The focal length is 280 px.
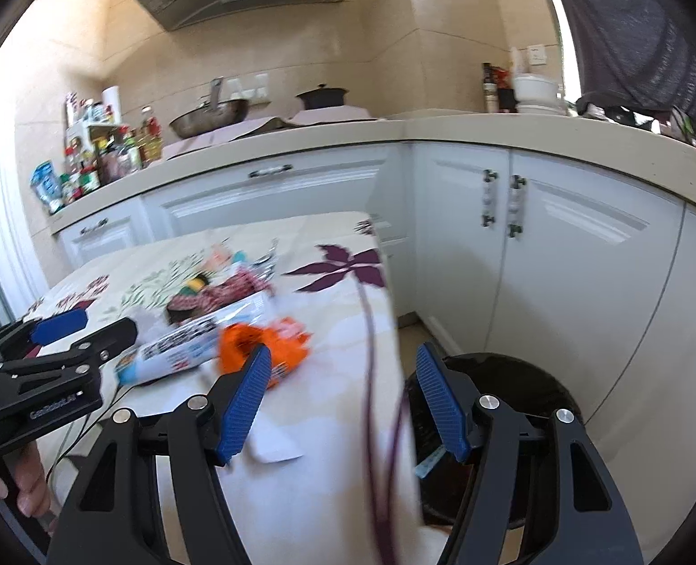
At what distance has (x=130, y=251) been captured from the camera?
0.50m

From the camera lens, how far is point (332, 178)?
2.431ft

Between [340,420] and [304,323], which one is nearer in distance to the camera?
[340,420]

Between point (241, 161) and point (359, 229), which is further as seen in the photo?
point (241, 161)

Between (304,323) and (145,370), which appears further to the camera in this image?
(304,323)

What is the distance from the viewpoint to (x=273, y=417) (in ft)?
0.46

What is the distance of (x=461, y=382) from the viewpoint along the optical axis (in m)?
0.09

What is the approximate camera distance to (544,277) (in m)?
0.41

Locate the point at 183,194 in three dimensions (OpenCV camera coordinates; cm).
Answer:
(-45.2, -24.0, 63.8)

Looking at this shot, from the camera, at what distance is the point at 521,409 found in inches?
13.47

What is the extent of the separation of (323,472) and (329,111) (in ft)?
3.09

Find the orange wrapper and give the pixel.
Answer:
(254,343)

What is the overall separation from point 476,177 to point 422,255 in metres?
0.39

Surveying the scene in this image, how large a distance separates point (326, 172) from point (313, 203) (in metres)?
0.10

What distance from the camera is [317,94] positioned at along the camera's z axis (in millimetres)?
829

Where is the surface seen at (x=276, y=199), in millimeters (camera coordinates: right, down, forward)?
(-197, -228, 723)

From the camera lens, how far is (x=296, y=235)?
0.41 meters

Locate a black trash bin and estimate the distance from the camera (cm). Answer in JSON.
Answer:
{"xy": [515, 393], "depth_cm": 35.3}

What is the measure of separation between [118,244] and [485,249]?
99.7cm
